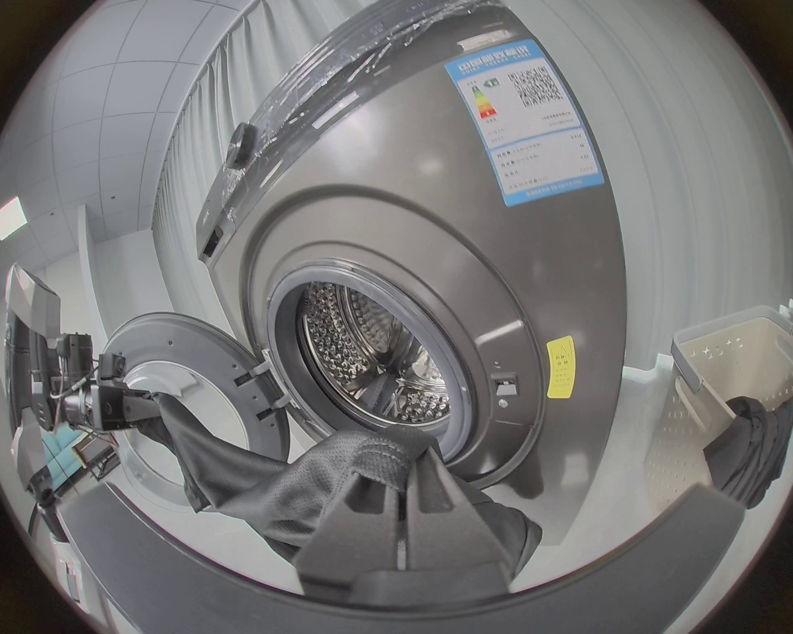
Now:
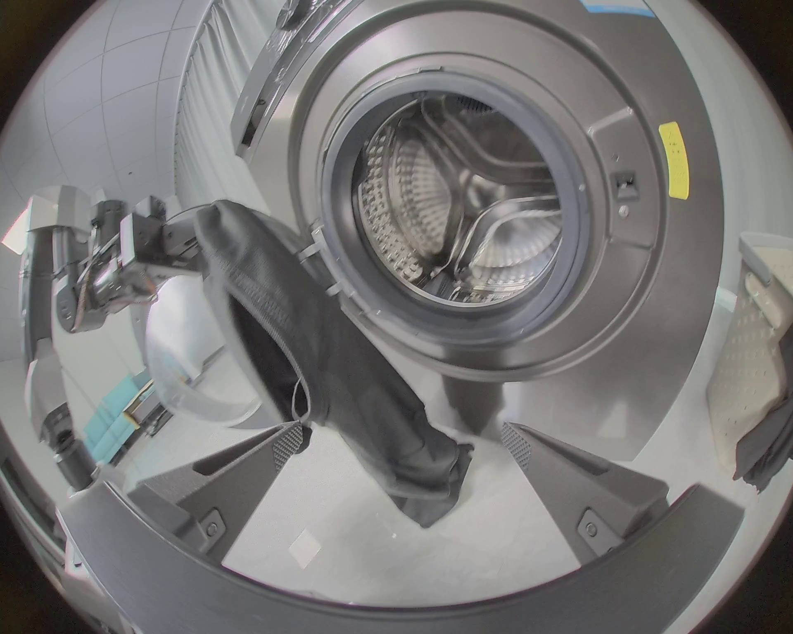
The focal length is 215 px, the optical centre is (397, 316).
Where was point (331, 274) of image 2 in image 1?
[279, 388]
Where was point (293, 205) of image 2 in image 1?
[245, 326]
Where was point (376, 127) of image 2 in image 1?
[313, 281]
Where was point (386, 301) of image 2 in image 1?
[325, 417]
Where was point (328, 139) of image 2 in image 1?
[271, 291]
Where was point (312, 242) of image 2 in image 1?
[263, 360]
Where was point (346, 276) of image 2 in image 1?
[290, 392]
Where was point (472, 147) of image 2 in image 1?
hidden
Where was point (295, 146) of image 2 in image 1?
[245, 281]
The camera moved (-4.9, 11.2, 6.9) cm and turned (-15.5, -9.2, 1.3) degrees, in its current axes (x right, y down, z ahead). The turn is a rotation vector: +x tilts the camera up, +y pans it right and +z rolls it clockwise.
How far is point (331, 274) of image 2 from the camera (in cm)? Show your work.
Same point in image 1: (279, 388)
Lens distortion: too large to triangulate
Estimated depth ≈ 37.5 cm
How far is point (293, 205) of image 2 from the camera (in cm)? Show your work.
Same point in image 1: (245, 326)
Lens distortion: too large to triangulate
Estimated depth ≈ 32.0 cm
